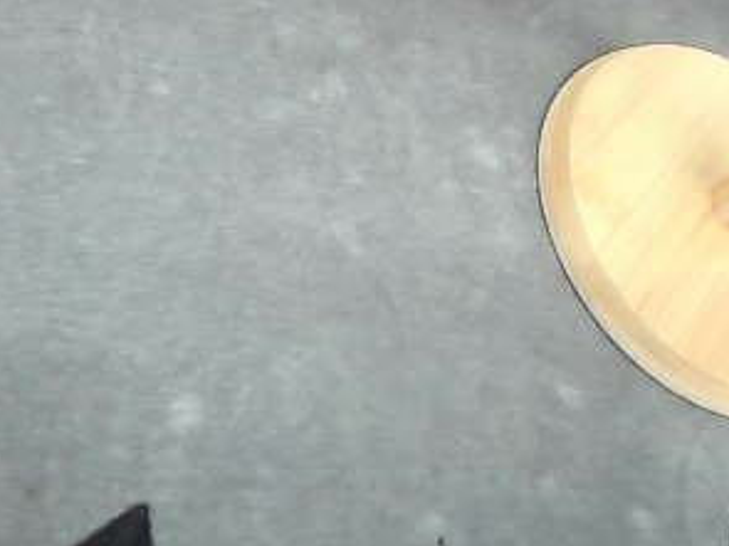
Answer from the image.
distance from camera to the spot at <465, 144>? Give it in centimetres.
about 38.6 centimetres
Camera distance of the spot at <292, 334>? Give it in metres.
about 0.327 metres
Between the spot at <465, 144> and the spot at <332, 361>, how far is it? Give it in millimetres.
about 101 millimetres
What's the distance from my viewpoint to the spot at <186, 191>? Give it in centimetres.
about 33.3 centimetres
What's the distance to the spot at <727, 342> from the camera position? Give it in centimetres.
about 37.9 centimetres
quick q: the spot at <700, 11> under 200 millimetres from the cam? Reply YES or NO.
NO
